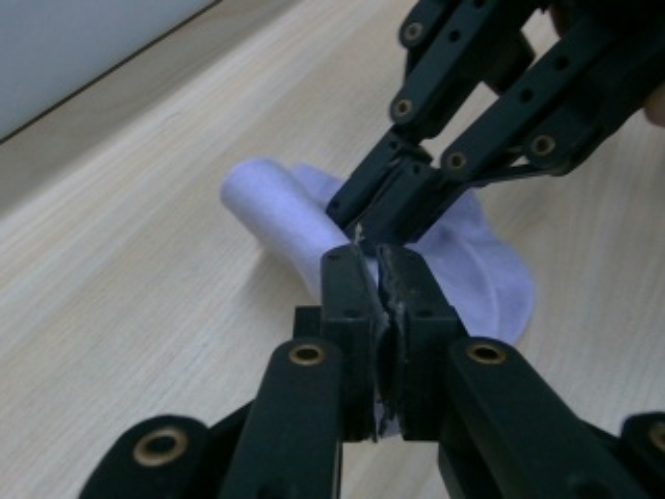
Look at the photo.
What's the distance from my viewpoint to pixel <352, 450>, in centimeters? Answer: It's 14.0 cm away.
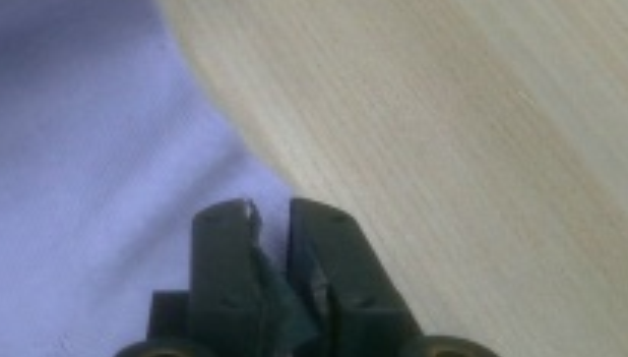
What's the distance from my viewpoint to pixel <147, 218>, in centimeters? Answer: It's 10.4 cm away.
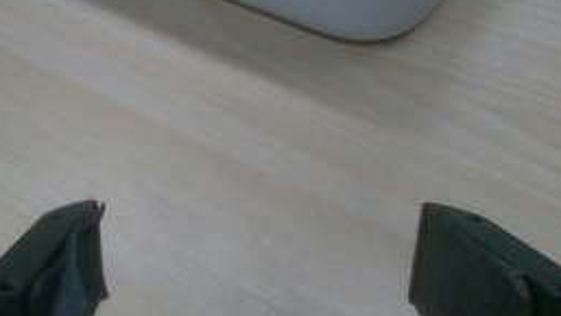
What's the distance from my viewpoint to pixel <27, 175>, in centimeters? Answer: It's 15.9 cm away.
